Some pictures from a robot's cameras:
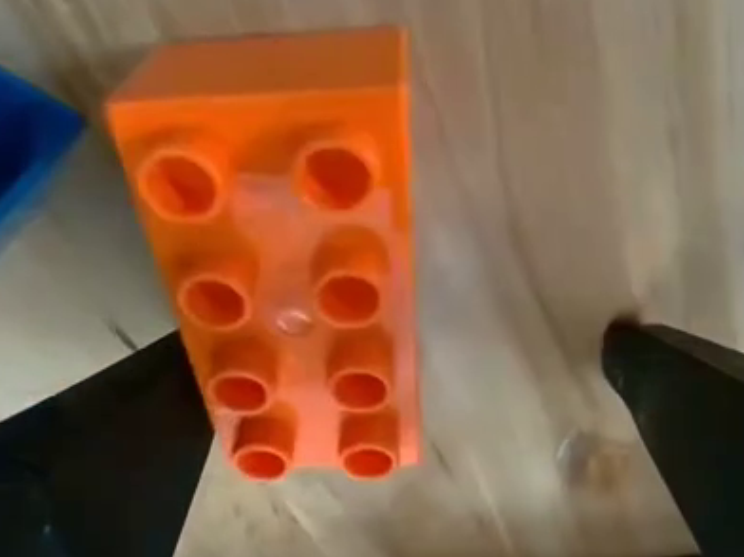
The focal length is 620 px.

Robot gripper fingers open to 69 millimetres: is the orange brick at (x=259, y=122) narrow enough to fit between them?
Yes.

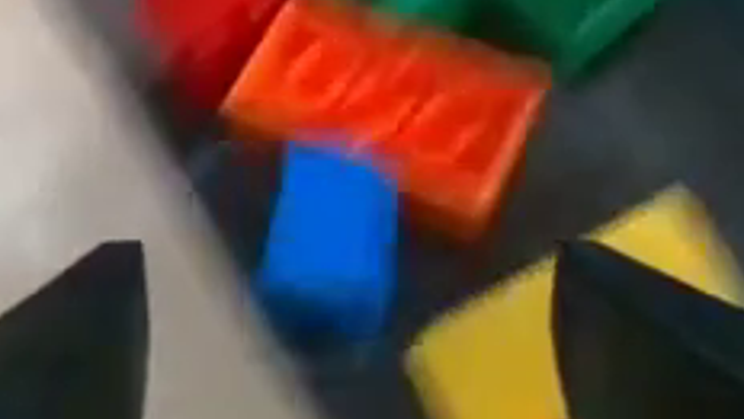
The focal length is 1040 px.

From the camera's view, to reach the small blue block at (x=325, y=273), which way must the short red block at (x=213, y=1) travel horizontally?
Right.

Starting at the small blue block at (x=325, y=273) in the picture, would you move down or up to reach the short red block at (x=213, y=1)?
Up.

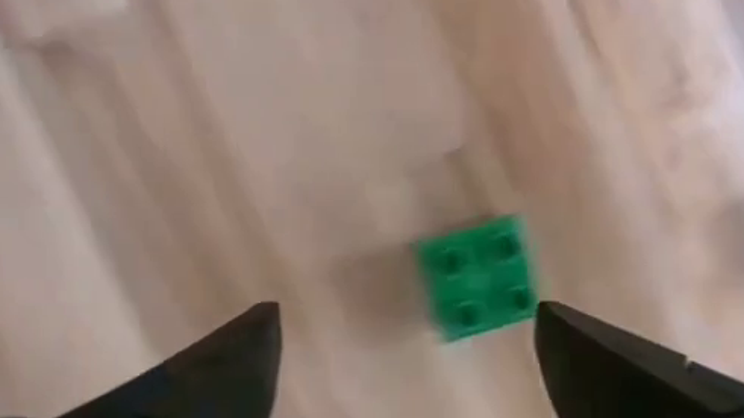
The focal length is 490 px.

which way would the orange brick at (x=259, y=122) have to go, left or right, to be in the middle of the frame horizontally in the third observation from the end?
Right.

